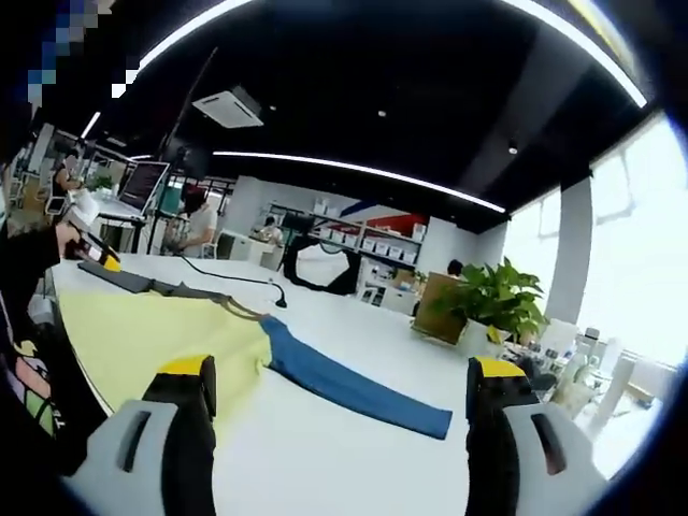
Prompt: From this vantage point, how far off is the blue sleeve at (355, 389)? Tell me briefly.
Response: Close to 1.1 ft.

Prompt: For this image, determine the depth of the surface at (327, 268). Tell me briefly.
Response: About 4.4 ft from the camera.

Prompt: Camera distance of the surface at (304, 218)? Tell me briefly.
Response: Roughly 13.8 ft from the viewpoint.

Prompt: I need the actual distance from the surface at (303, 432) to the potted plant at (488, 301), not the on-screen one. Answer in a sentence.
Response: That's roughly 2.1 ft.

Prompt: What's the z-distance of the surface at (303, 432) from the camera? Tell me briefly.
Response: Somewhere near 0.7 ft.

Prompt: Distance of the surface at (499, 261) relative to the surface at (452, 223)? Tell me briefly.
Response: Best guess: 6.1 ft.

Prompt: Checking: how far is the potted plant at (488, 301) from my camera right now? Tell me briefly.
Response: Around 1.9 ft.

